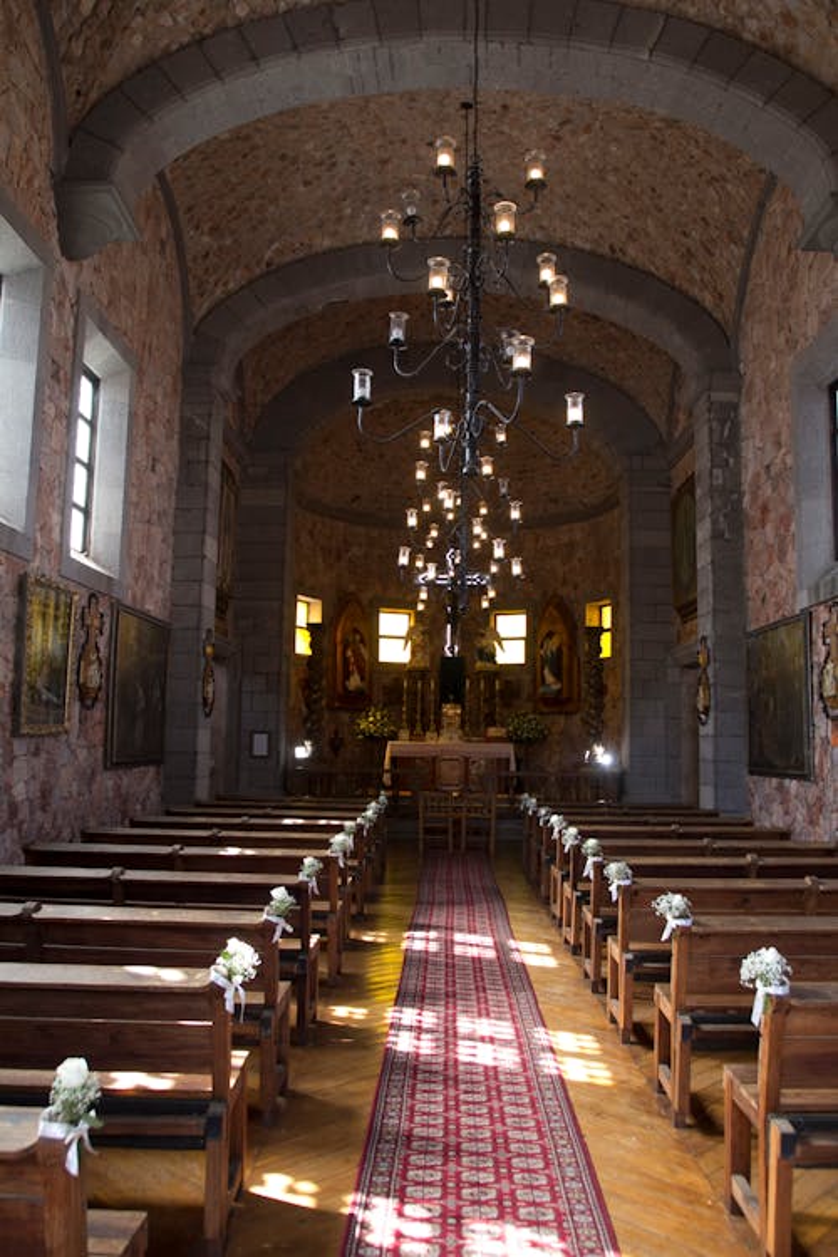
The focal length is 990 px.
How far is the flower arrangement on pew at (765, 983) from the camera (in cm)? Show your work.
Opposite edges: (758, 949), (758, 1030)
Physical size ≈ 29.0 cm
Apparent size = 1030 - 949 = 81 px
Distance from the camera = focal length · physical size / apparent size = 990 · 29.0 / 81 = 354.4 cm
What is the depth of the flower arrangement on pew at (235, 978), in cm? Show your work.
Opposite edges: (249, 944), (227, 1012)
Physical size ≈ 26.3 cm
Apparent size = √((249 - 227)² + (1012 - 944)²) = 71 px
Distance from the camera = focal length · physical size / apparent size = 990 · 26.3 / 71 = 366.7 cm
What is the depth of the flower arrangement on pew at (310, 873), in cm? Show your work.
Opposite edges: (317, 858), (312, 896)
Physical size ≈ 23.9 cm
Apparent size = √((317 - 312)² + (896 - 858)²) = 38 px
Distance from the camera = focal length · physical size / apparent size = 990 · 23.9 / 38 = 622.7 cm
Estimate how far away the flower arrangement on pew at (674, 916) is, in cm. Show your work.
Opposite edges: (658, 895), (670, 939)
Physical size ≈ 22.0 cm
Apparent size = √((670 - 658)² + (939 - 895)²) = 46 px
Distance from the camera = focal length · physical size / apparent size = 990 · 22.0 / 46 = 473.5 cm
